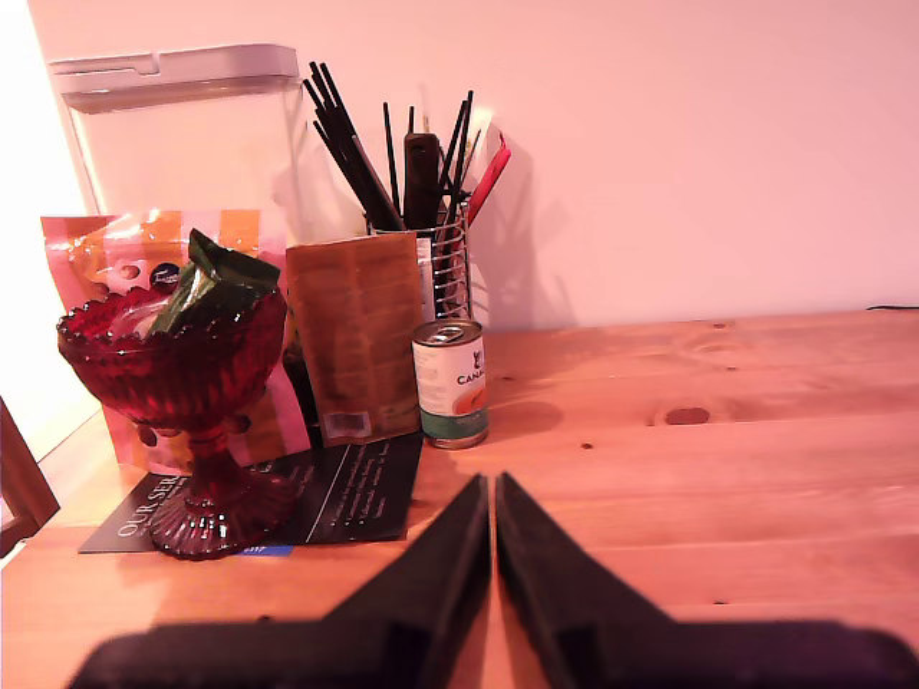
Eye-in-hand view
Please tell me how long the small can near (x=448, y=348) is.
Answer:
4.2 inches.
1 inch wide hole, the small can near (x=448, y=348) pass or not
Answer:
No.
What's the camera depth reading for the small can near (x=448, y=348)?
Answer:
18.7 inches.
